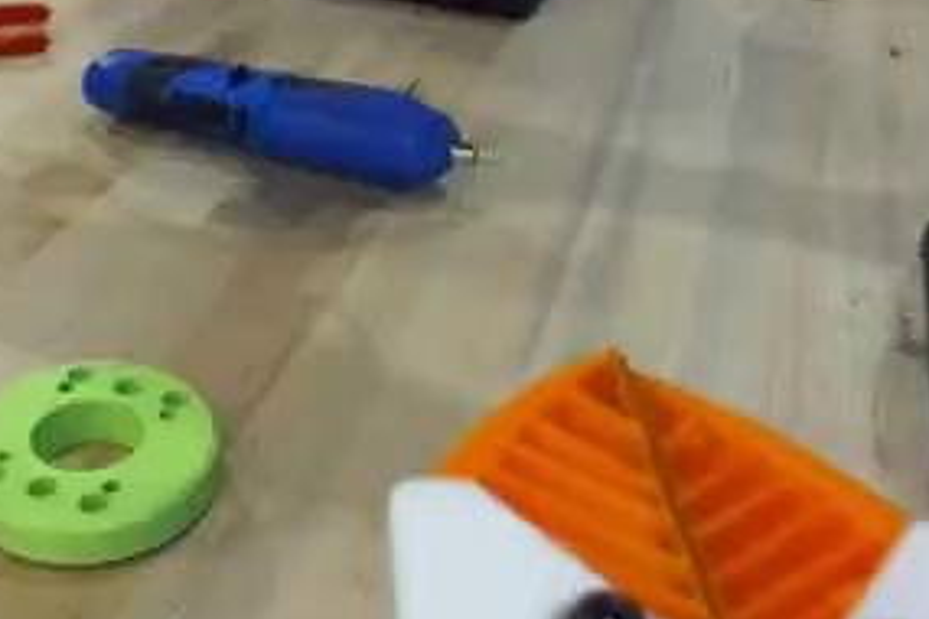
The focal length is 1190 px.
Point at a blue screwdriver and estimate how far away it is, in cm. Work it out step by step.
Location: (360, 131)
Edges: (268, 158), (289, 73)
Apparent size = sqrt((289 - 268)**2 + (158 - 73)**2) = 88 px
Real size ~ 4.4 cm
Distance = focal length * real size / apparent size = 1190 * 4.4 / 88 = 59.5 cm
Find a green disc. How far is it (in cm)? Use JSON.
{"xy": [115, 418], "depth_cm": 41.8}
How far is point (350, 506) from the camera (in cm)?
40.7
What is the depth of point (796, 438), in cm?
44.2
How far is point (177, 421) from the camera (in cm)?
40.8
